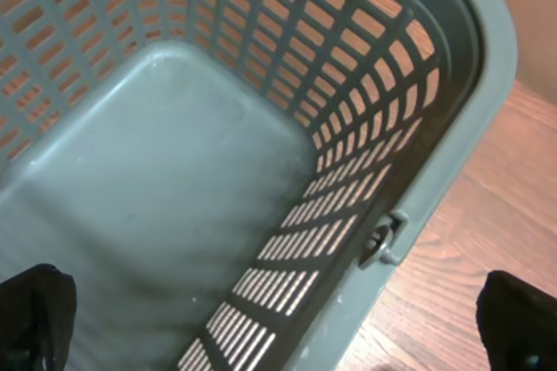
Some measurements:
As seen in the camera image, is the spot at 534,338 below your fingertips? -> Yes.
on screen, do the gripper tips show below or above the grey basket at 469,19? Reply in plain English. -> In the picture, the gripper tips are below the grey basket at 469,19.
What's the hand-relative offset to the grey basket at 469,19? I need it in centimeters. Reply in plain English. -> In the tool frame, the grey basket at 469,19 is offset from the fingertips by 10.2 cm right, 3.1 cm up and 15.4 cm forward.
